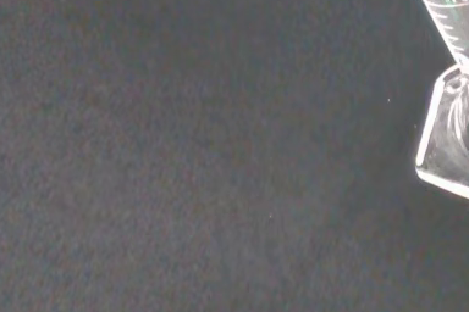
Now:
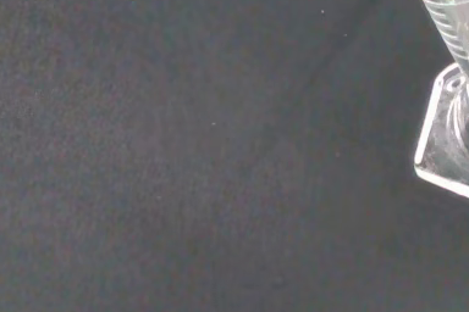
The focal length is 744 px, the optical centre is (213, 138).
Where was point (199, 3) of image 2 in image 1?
[256, 88]
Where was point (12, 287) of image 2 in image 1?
out of view
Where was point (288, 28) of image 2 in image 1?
[352, 118]
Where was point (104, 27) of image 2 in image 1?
[156, 111]
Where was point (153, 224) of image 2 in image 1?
out of view
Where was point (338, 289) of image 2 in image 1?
out of view
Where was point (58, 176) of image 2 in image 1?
[102, 266]
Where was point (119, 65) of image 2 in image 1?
[170, 150]
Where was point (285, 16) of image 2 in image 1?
[348, 105]
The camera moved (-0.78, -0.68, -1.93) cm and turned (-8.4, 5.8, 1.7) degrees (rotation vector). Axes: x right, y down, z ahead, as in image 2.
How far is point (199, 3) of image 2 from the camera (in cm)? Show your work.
Same point in image 1: (256, 88)
Lens distortion: small
Without the rotation = (256, 88) rotated by (8.4, -5.8, -1.7) degrees = (177, -24)
Shift in y = -24 - 3 = -27 px
Pixels from centre = -24 - 138 = -162 px
Depth = (focal length * move down - pixels from centre * move ahead) / shift = (744 * (-0.68) - (-162) * (-1.93)) / (-27) = (-505.92 - 312.66) / (-27) = -818.58 / (-27) = 30.3 cm
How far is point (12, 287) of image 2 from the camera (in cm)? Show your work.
Same point in image 1: out of view, so can't triangulate
Estimated depth: about 33.9 cm
